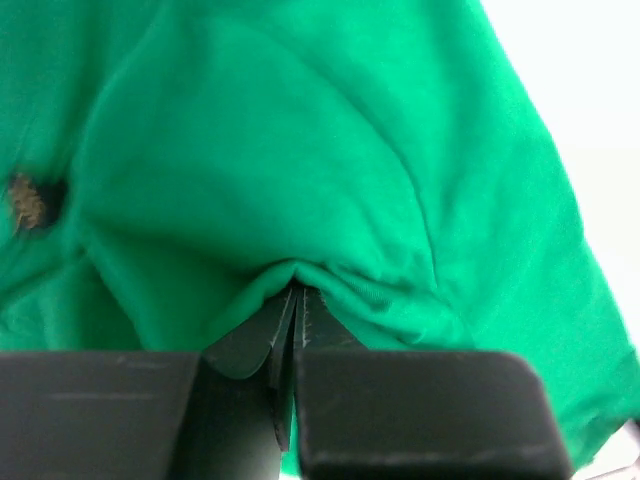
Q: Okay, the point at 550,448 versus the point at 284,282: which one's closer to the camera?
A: The point at 550,448.
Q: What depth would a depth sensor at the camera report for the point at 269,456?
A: 0.076 metres.
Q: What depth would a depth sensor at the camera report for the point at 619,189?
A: 0.192 metres.
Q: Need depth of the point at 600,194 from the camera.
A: 0.189 metres.
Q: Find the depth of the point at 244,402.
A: 0.048 metres.
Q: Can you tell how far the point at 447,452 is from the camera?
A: 0.029 metres.
